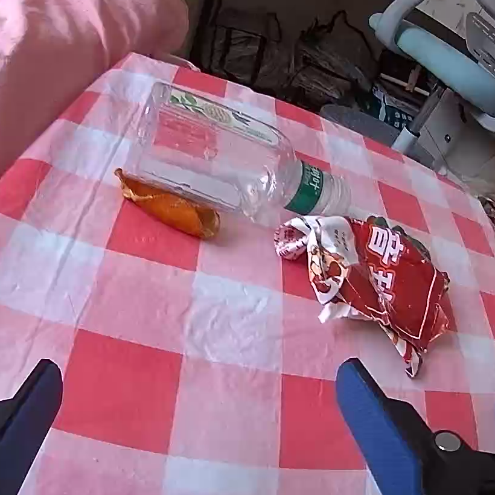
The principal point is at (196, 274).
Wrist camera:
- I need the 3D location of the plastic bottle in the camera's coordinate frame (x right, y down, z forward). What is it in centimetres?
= (0.3, -6.9, 22.0)
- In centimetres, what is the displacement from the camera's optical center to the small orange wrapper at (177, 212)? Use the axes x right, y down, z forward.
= (-1.2, -3.1, 22.9)
